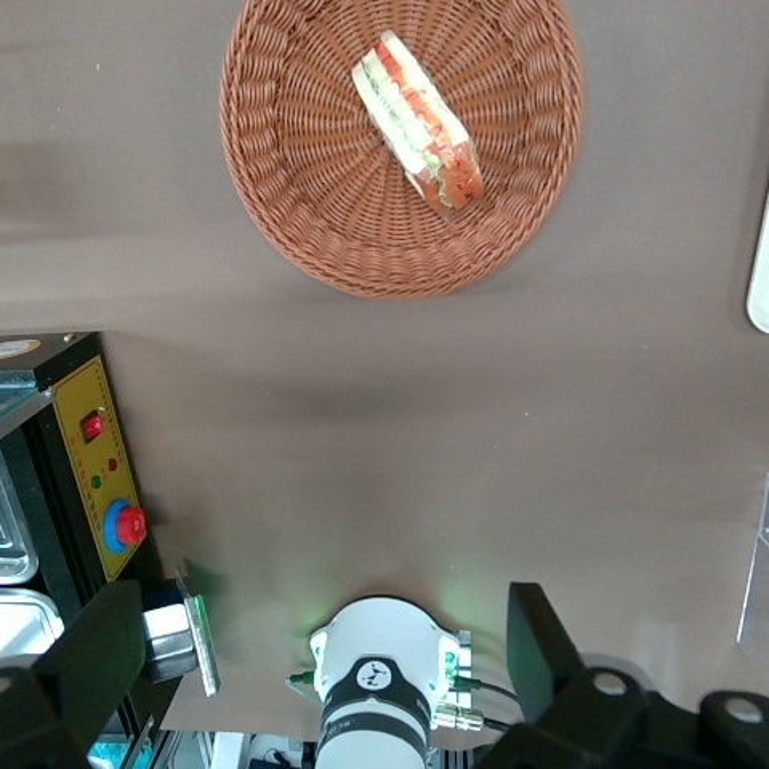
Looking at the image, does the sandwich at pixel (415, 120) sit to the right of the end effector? Yes.
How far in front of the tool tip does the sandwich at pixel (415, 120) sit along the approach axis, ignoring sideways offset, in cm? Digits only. 33.5
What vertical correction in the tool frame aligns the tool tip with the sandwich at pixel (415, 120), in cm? up 20.2
